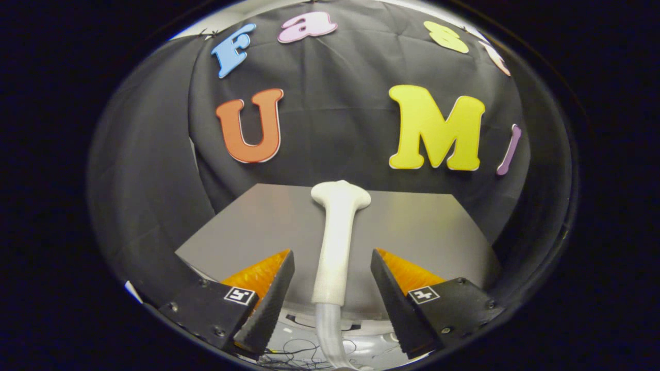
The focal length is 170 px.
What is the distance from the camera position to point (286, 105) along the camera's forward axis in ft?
1.48

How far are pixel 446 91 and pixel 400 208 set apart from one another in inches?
19.15

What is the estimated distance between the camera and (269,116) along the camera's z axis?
1.535ft

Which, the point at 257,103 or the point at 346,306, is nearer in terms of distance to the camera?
the point at 346,306

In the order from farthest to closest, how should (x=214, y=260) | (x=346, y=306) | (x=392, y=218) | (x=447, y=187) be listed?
(x=447, y=187), (x=392, y=218), (x=214, y=260), (x=346, y=306)

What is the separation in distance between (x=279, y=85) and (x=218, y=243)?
1.722 ft

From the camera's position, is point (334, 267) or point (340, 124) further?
point (340, 124)

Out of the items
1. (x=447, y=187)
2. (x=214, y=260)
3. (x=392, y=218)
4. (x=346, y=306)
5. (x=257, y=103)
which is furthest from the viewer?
(x=447, y=187)

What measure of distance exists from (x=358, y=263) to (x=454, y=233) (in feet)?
0.56

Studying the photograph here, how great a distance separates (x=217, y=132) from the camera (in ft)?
1.63

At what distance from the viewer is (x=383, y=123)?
0.45 meters

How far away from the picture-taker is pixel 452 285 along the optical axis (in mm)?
62

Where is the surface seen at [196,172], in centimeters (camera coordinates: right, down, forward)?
(-60.5, -7.3, 53.1)

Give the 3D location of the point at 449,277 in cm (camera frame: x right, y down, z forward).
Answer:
(13.8, 12.4, 13.1)

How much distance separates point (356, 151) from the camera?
50.9 centimetres

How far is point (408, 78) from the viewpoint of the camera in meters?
0.36

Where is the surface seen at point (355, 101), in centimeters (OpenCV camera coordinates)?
(6.2, -29.5, 43.0)

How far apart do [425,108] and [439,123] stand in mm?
69

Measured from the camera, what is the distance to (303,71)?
0.39 meters

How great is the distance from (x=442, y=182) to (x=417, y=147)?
0.18 meters

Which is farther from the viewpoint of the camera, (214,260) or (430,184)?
(430,184)

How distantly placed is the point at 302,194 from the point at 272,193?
7.5 cm

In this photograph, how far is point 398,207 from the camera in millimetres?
292
